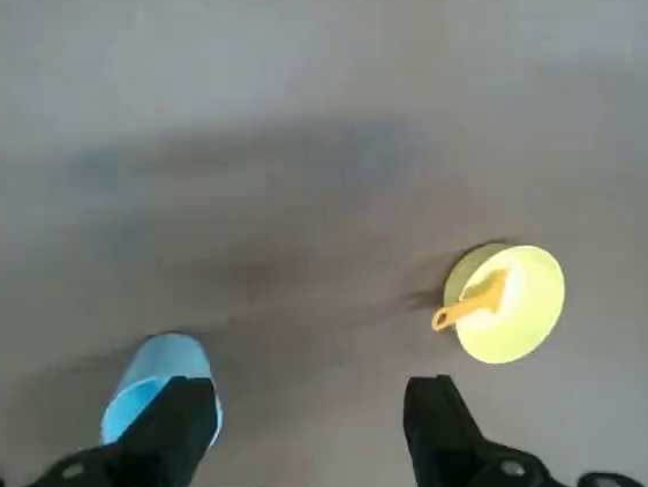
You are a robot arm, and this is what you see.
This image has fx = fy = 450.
Give me the depth of the cup brush at pixel (x=472, y=304).
[1] 0.402 m
[2] 0.868 m
[1]
Give me the depth of the yellow bowl at pixel (x=512, y=306).
[1] 0.454 m
[2] 0.208 m
[3] 0.095 m
[4] 0.044 m
[1]
Give me the depth of the spot at (x=65, y=179).
[1] 0.693 m
[2] 0.151 m
[3] 0.323 m
[3]
Give me the depth of the spot at (x=152, y=306).
[1] 0.137 m
[2] 0.224 m
[3] 0.365 m
[4] 0.596 m
[3]
Give me the depth of the spot at (x=157, y=256).
[1] 0.502 m
[2] 0.251 m
[3] 0.355 m
[3]
